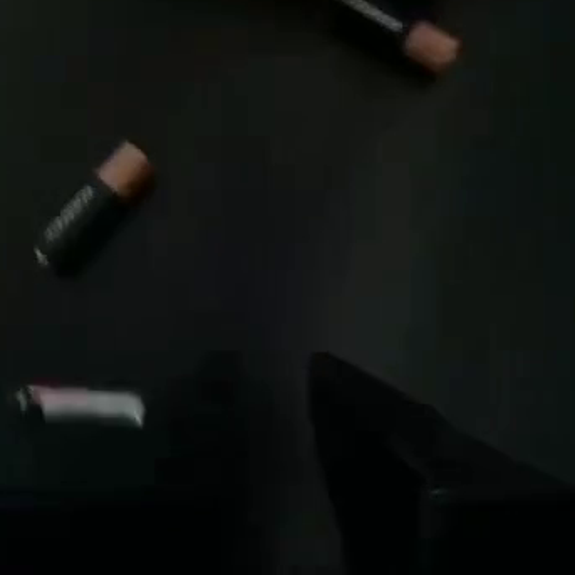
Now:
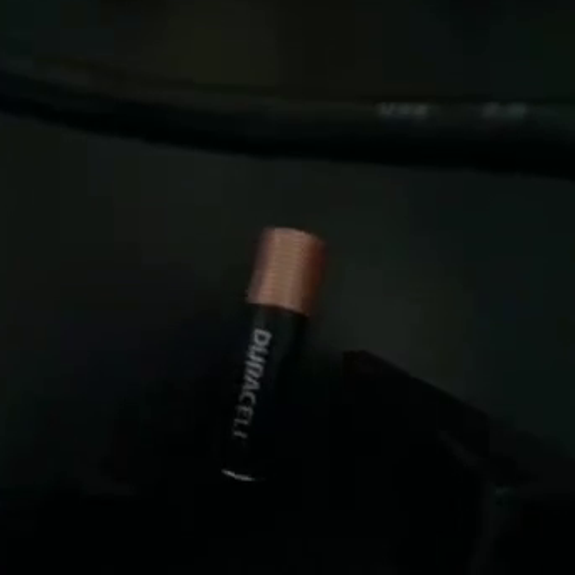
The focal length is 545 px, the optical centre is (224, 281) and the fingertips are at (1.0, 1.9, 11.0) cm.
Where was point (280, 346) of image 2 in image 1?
[96, 204]
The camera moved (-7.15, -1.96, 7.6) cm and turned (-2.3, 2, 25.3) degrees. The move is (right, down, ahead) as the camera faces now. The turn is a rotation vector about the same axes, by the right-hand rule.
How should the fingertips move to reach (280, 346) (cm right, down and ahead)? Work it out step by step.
In image 1: (96, 204)
Lens distortion: small
Corrected for the turn = (96, 204) rotated by (2.3, -2, -25.3) degrees = (50, 249)
Parallax in x = 50 − 280 = -230 px
Pixels from centre = 50 − 224 = -174 px
Depth = (focal length × move right − pixels from centre × move ahead) ÷ parallax = (545 × (-7.15) − (-174) × 7.6) ÷ (-230) = (-3896.75 − (-1322.4)) ÷ (-230) = -2574.35 ÷ (-230) = 11.2 cm
Right of the camera = (x − centre x) × depth ÷ focal length = (280 − 224) × 11.2 ÷ 545 = 1.2 cm
Down from the camera = (y − centre y) × depth ÷ focal length = (346 − 281) × 11.2 ÷ 545 = 1.3 cm
From the fingertips = (right, down, depth) − fingertips = (1.2, 1.3, 11.2) − (1.0, 1.9, 11.0) = (0.2, -0.6, 0.2) cm
Is that point where the fingertips would close? yes
